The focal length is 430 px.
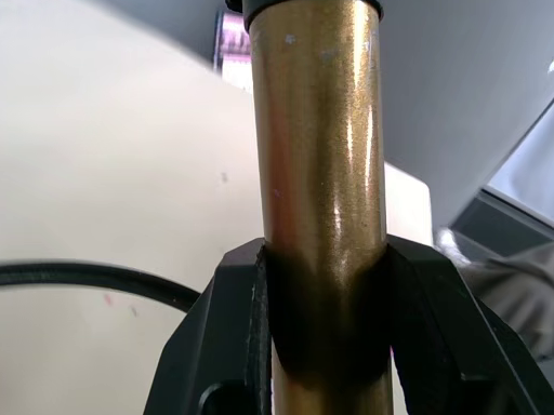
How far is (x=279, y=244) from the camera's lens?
8.6 cm

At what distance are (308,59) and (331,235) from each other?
0.033 m

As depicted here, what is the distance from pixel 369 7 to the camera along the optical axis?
0.081 meters

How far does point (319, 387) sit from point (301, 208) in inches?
1.42

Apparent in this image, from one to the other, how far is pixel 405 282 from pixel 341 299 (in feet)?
0.042

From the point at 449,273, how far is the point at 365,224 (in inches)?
0.72

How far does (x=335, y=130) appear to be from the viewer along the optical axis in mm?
80

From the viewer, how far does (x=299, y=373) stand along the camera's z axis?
0.086m

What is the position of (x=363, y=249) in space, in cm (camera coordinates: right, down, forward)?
(1.7, 0.8, 8.2)

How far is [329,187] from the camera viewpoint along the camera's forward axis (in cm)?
8.1

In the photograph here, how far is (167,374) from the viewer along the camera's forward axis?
0.203ft

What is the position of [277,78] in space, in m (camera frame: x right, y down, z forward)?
(0.000, -0.025, 0.081)

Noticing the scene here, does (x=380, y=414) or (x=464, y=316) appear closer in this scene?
(x=464, y=316)

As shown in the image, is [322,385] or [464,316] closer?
[464,316]

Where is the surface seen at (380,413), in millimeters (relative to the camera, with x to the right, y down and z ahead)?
(21, 42, 87)

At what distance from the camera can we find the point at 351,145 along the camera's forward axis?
0.266 ft

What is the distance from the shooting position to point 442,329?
2.42 inches

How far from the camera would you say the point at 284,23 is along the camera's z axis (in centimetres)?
7.8

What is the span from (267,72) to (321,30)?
1.3 centimetres
